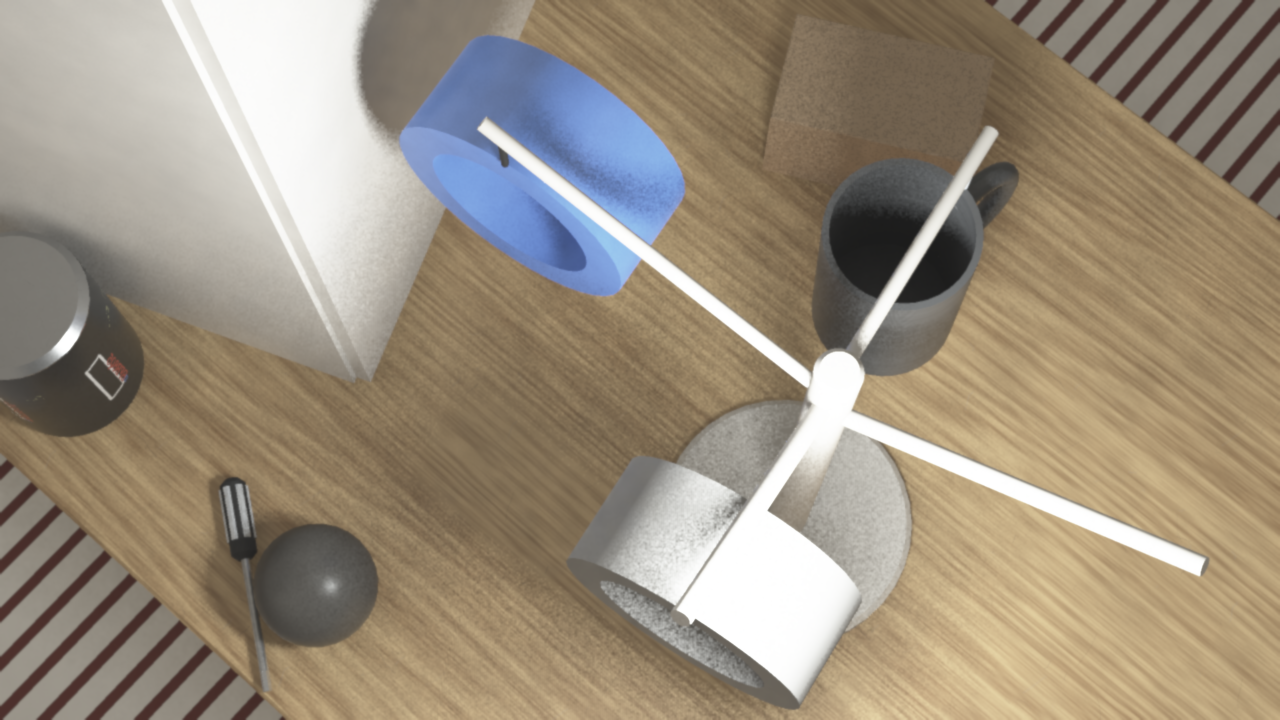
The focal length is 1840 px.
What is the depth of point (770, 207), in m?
0.99
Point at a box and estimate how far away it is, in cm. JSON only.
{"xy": [871, 102], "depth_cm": 94.0}
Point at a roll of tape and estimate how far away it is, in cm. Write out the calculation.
Pixel: (750, 604)
Endpoints: (600, 508), (832, 651)
Size in pixels = √((832 − 600)² + (651 − 508)²) = 273 px
Real size ≈ 10.5 cm
Depth = focal length × real size / size in pixels = 1840 × 10.5 / 273 = 70.8 cm
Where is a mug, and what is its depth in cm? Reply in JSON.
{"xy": [878, 244], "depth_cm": 86.8}
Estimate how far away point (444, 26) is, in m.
0.87
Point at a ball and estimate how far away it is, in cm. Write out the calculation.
Pixel: (315, 585)
Endpoints: (253, 586), (377, 586)
Size in pixels = 377 − 253 = 124 px
Real size ≈ 5.9 cm
Depth = focal length × real size / size in pixels = 1840 × 5.9 / 124 = 87.5 cm
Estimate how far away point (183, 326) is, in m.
0.97
